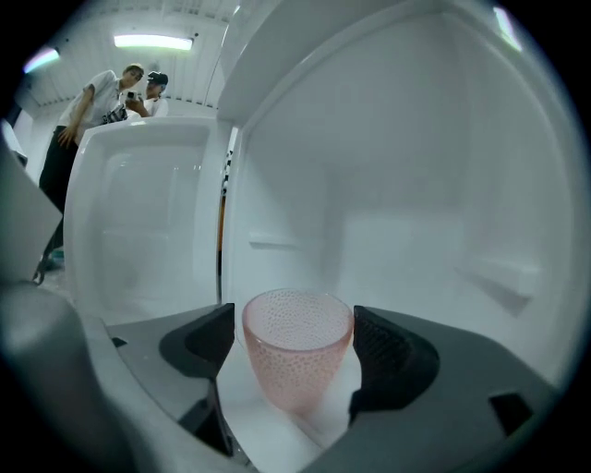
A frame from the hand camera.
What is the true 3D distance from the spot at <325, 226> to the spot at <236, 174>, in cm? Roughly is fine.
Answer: Just about 16 cm.
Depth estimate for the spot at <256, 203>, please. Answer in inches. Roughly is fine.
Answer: Estimated at 7 in.
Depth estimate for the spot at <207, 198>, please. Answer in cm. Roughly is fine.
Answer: Maybe 16 cm.
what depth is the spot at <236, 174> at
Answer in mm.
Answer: It's 170 mm away.
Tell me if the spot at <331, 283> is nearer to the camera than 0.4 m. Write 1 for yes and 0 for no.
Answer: 1
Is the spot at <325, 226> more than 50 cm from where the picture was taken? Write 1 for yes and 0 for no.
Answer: 0
